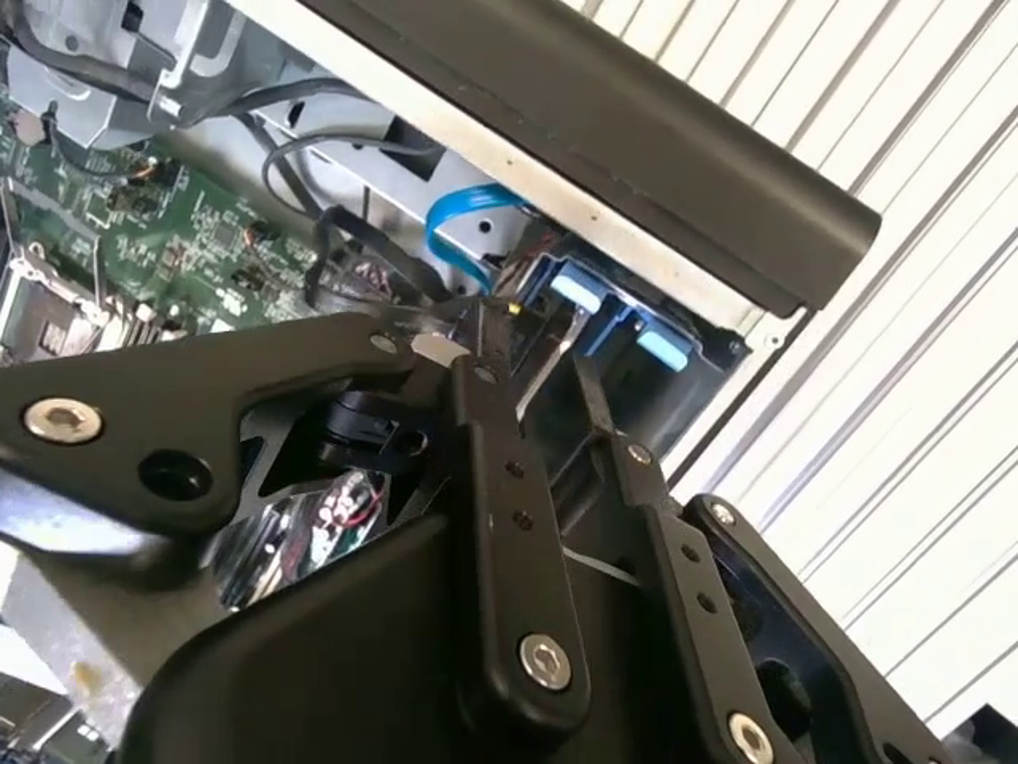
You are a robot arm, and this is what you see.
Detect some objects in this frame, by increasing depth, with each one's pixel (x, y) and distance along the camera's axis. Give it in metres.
blue ribbon cable: [452, 206], 0.189 m
black cable: [255, 101], 0.232 m
black cable: [121, 81], 0.249 m
black cable: [309, 140], 0.249 m
black cable: [48, 118], 0.272 m
black cable: [422, 276], 0.336 m
green circuit board: [177, 242], 0.361 m

